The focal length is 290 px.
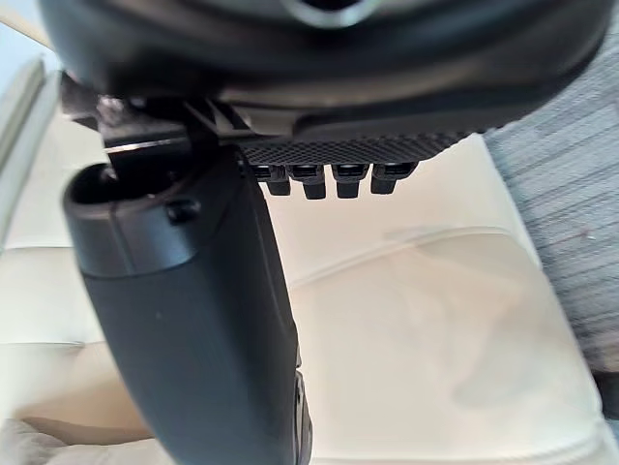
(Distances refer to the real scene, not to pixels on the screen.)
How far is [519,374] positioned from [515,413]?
0.03 meters

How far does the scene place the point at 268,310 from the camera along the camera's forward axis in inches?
2.55

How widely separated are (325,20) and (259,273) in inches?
1.79

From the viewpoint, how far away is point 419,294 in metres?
0.35

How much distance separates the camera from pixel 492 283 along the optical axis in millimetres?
289

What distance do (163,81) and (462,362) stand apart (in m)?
0.34

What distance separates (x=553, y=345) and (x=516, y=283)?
0.188ft

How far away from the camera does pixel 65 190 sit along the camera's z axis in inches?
1.85

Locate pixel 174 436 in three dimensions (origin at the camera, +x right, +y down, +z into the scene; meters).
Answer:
(-0.029, 0.041, 0.060)

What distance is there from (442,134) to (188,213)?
0.06 meters

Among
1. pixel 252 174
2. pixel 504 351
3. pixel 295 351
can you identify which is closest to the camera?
pixel 252 174

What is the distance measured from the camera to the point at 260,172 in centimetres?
9.3

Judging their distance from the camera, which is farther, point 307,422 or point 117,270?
point 307,422

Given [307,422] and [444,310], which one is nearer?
[307,422]

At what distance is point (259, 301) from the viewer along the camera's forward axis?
0.202ft

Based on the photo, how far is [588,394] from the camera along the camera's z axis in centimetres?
21.8

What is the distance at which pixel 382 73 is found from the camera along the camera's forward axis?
0.150 feet

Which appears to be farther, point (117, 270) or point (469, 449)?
point (469, 449)

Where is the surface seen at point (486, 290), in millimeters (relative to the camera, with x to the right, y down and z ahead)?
(171, 53, 291)

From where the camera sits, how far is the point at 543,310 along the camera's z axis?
251 mm

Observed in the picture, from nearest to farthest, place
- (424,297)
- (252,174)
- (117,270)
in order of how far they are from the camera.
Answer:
(117,270)
(252,174)
(424,297)

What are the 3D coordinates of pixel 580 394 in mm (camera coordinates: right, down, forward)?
(205, 122, 221)

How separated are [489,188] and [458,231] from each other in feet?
0.18
